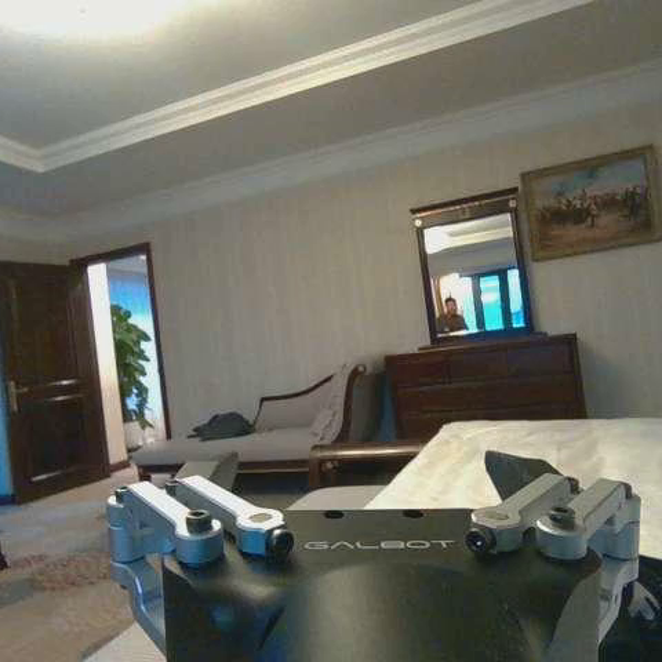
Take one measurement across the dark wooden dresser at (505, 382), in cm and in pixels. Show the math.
Actual size ≈ 111.0 cm
Endpoints: (391, 397), (580, 373)
Size in the image = √((580 - 391)² + (397 - 373)²) = 191 px
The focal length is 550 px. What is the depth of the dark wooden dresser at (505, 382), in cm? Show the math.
Depth = focal length × actual size / size in the image = 550 × 111.0 / 191 = 319.6 cm
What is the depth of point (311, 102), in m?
3.28
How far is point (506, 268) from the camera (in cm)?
361.8
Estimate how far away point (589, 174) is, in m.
3.45
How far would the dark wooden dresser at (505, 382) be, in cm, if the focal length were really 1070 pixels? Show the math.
Depth = focal length × actual size / size in the image = 1070 × 111.0 / 191 = 621.8 cm
